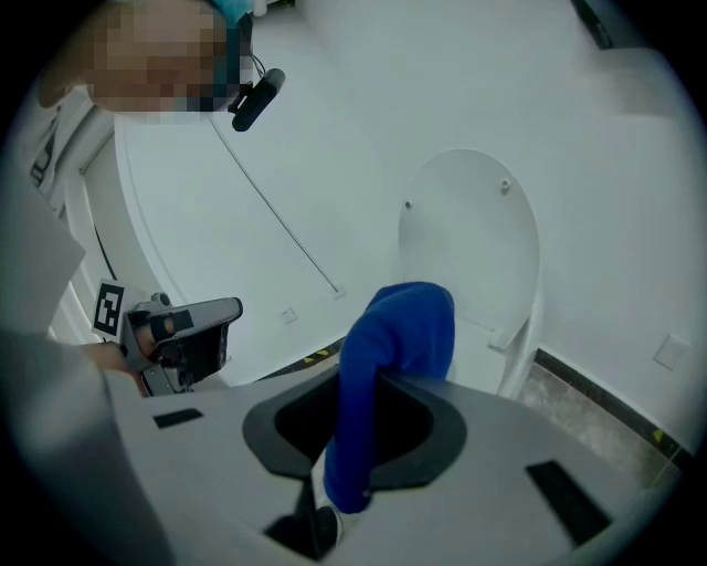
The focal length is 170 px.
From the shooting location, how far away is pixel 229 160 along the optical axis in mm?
618

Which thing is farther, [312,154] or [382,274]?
[382,274]

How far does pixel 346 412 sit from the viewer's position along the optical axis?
8.6cm

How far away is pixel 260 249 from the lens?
0.812 m

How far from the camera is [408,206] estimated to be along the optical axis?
423 millimetres

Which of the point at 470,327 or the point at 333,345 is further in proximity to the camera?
the point at 333,345

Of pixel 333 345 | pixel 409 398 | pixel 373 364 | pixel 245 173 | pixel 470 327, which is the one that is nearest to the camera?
pixel 409 398

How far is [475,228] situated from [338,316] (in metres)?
0.899

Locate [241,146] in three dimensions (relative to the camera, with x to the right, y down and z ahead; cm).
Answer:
(-60.3, -71.3, 61.1)

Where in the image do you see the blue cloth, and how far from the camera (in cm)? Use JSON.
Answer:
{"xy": [411, 329], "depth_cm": 10.1}

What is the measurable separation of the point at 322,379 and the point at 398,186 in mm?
1045

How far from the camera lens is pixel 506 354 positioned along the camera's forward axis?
25.2cm

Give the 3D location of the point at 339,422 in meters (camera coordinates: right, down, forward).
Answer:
(-0.011, 0.087, 0.086)

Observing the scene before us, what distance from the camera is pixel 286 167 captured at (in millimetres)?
720

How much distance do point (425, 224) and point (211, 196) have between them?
1025 millimetres

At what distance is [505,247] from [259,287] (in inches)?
41.11

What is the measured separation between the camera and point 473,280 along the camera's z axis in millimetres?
329

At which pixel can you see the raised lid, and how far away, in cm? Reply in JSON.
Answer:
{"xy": [468, 237], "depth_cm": 30.6}

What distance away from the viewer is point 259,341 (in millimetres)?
948
